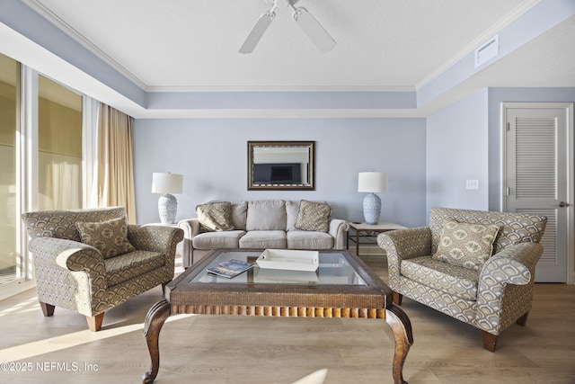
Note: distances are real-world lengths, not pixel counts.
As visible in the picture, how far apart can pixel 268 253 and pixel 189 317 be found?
84 centimetres

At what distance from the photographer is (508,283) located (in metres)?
1.59

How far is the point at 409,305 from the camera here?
7.41 feet

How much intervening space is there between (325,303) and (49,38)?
2.89 metres

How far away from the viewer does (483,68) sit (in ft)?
7.66

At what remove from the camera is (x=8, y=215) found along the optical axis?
246cm

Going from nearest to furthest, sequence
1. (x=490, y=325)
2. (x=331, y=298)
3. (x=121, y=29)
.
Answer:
1. (x=331, y=298)
2. (x=490, y=325)
3. (x=121, y=29)

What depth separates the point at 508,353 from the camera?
5.29 feet

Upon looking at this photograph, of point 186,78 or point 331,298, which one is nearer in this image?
point 331,298

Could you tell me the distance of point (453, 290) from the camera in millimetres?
1777

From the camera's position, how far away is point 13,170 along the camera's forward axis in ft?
8.14

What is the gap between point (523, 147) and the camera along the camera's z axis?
8.85ft

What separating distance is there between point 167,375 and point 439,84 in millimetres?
3691

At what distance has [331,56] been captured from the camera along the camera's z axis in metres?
2.66

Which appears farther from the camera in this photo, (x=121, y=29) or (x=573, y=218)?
(x=573, y=218)

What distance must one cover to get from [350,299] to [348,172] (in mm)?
2794

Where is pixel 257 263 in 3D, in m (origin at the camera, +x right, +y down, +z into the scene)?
(-0.21, 0.49, 1.75)

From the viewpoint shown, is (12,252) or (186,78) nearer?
(12,252)

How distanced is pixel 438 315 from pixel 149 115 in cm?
424

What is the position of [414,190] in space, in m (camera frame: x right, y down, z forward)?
(1.94, -0.03, 3.88)

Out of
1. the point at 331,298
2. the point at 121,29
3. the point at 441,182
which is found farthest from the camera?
the point at 441,182

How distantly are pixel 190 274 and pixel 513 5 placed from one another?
3011mm

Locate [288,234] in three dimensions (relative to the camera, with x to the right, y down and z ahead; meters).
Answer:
(0.02, 0.54, 3.22)
